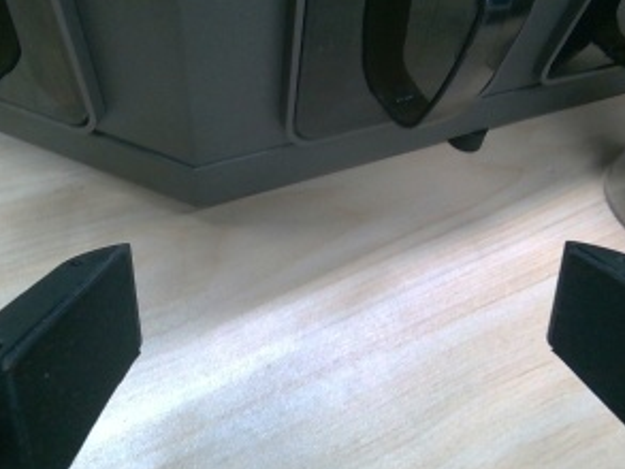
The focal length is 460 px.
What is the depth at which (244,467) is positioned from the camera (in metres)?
0.12

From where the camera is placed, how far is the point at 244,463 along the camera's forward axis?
0.406 feet

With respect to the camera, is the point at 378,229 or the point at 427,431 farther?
the point at 378,229

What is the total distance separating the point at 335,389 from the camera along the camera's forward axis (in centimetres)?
14.0

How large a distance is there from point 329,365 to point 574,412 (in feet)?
0.26

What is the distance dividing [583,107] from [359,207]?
0.15 m

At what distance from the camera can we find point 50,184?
16.8cm

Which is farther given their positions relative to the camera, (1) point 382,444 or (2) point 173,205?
(2) point 173,205

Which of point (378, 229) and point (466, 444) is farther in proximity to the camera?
point (378, 229)

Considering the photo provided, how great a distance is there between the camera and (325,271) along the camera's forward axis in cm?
16.4

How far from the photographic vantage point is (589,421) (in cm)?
14.6

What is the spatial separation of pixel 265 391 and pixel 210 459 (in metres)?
0.02

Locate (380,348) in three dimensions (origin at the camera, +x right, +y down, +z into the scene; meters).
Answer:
(0.022, 0.037, 0.150)

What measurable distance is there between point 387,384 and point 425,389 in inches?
0.48

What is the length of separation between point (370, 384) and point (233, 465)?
46 millimetres

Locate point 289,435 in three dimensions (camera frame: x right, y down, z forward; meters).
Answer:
(-0.007, 0.057, 0.130)

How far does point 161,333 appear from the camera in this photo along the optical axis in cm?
14.2

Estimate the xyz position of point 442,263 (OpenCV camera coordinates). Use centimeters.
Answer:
(4.8, 1.1, 17.3)

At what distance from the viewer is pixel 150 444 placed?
0.12 metres

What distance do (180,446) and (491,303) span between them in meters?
0.11

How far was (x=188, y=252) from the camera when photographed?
160 mm
